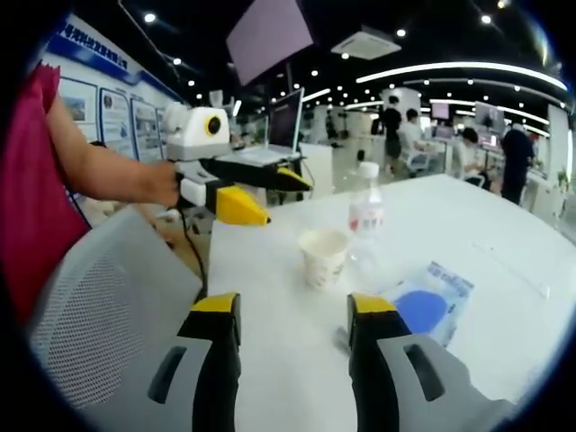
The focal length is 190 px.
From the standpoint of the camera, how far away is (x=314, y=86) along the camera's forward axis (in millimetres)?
4479

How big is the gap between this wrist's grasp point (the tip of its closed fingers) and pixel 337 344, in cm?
13.2

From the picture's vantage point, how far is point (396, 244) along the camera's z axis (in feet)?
1.192

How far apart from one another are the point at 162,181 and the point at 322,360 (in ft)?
0.973

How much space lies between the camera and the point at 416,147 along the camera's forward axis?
242.8 centimetres

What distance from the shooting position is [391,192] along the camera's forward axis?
2.131ft

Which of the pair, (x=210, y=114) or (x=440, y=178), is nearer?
(x=210, y=114)

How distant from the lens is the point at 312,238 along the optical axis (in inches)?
11.33

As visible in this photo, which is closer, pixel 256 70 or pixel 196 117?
pixel 196 117

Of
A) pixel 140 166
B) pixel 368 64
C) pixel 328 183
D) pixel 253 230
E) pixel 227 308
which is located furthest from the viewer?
pixel 368 64

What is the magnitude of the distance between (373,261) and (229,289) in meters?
0.263

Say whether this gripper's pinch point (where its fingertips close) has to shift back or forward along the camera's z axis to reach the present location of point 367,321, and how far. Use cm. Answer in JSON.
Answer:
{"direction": "back", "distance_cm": 5.4}

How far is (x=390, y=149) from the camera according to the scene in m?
3.126

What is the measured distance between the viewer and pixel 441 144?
2.495 m

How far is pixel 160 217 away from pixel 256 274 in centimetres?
96.6

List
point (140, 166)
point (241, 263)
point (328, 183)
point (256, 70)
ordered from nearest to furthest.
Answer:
point (140, 166)
point (241, 263)
point (256, 70)
point (328, 183)

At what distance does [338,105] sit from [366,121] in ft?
2.983

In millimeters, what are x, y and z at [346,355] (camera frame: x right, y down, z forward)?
(64, 171, 172)

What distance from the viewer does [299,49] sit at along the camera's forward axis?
447 millimetres

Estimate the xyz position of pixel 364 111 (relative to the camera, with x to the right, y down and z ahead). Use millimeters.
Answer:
(2050, -2847, 4572)

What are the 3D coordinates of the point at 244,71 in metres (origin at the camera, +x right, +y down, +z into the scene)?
(-0.241, -0.708, 0.749)

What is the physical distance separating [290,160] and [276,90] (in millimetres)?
4809

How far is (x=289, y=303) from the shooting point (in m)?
0.262

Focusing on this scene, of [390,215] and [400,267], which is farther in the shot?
[390,215]

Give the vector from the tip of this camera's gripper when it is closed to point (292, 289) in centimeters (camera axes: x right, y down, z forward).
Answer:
(-1.0, 6.9, 16.1)

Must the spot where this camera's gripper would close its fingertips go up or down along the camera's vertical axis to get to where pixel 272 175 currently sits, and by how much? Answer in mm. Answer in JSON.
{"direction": "up", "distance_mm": 104}

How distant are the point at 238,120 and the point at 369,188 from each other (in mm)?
4709
